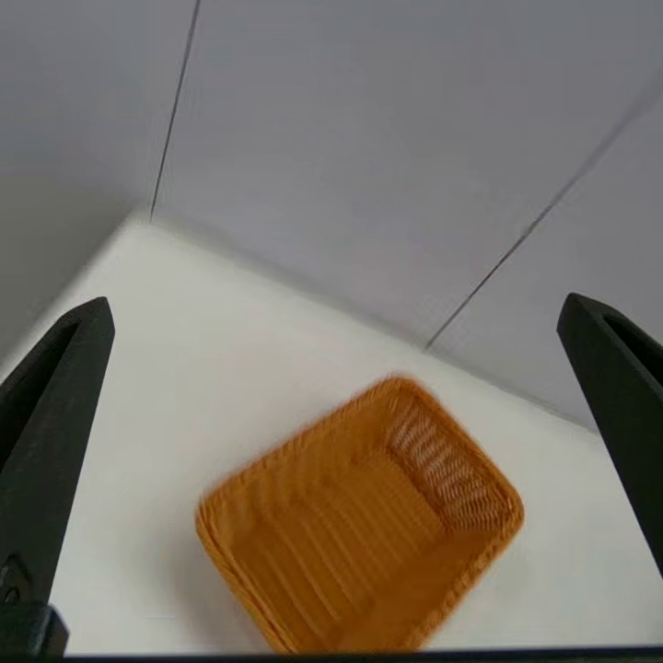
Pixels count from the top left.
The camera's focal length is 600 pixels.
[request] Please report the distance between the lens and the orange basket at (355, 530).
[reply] 60 centimetres
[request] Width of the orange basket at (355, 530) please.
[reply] 20 centimetres
